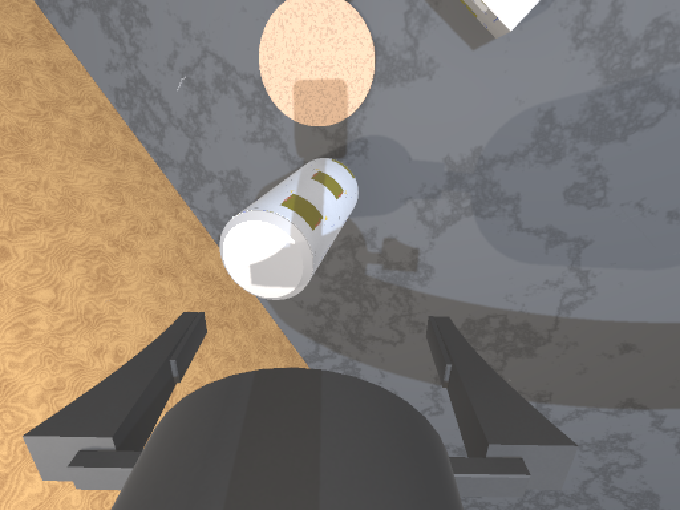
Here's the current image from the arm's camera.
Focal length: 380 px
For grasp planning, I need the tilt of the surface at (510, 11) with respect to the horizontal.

0°.

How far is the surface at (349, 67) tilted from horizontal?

0°.

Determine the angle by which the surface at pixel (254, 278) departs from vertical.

90°.

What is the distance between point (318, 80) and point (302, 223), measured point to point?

14 cm.

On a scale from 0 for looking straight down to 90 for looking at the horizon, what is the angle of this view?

29°.

